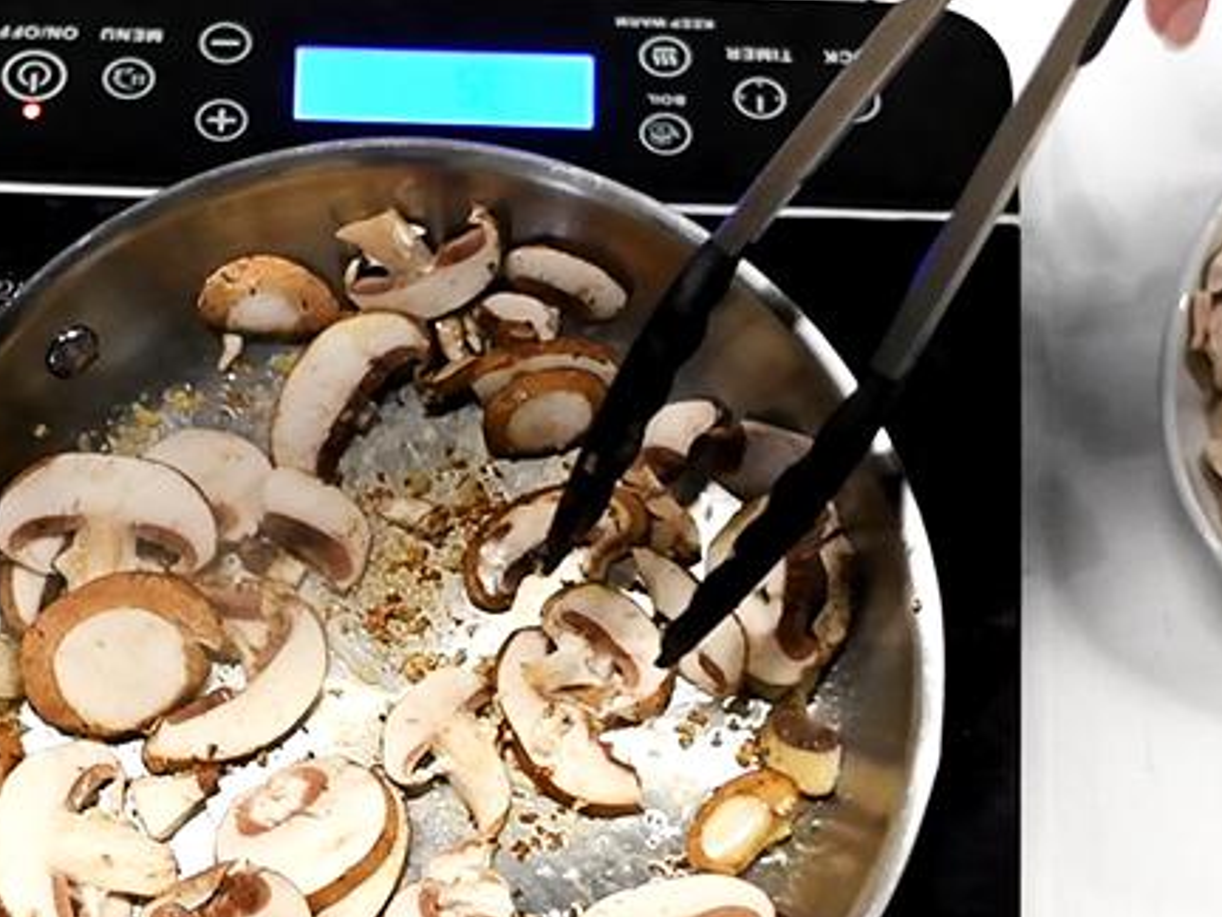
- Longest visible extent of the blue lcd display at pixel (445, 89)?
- 7.3 cm
